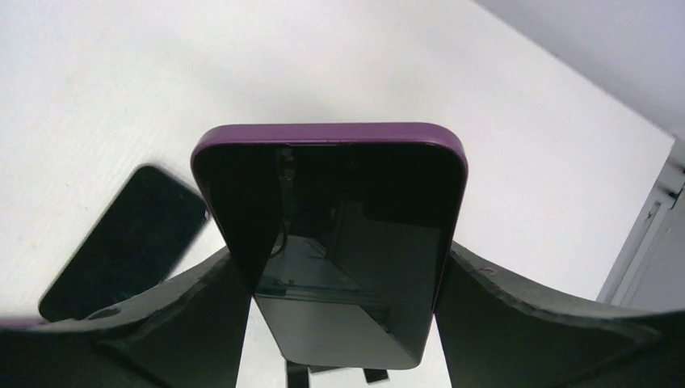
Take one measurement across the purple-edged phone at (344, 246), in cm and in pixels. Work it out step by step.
Actual size ≈ 6.9 cm
Endpoints: (228, 246), (448, 246)
Size in pixels = 448 − 228 = 220 px
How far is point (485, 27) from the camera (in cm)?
32.8
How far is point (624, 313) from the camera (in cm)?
6.9
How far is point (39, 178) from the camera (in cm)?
28.1
